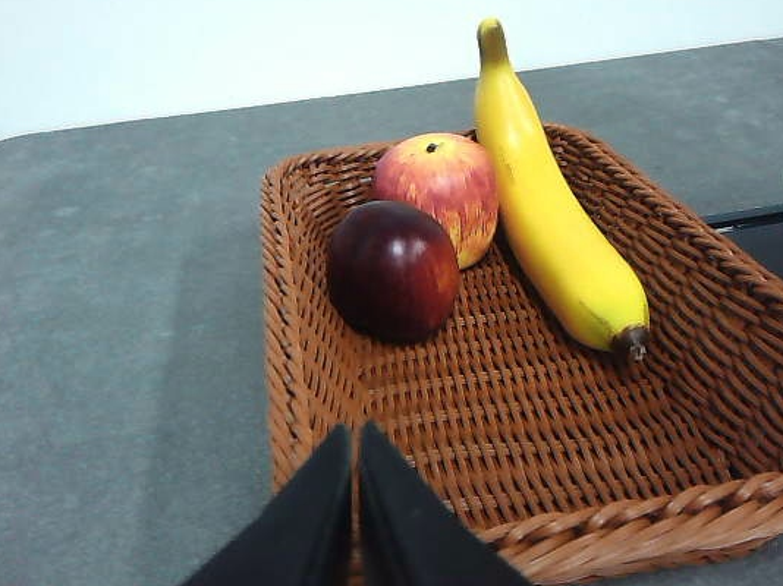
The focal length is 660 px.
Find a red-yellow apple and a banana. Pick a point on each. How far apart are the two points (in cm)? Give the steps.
Red-yellow apple: pixel (440, 173), depth ≈ 33.8 cm
Banana: pixel (576, 271), depth ≈ 30.0 cm
Offset across the image ≈ 7.6 cm
Depth offset = 33.8 − 30.0 = 3.8 cm
Straight-line distance = √(offset across the image² + depth offset²) = √(7.6² + 3.8²) = 8.5 cm
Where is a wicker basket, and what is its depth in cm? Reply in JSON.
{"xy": [594, 465], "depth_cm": 25.4}
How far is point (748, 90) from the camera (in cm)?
61.9
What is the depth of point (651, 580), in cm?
22.3
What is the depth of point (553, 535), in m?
0.176
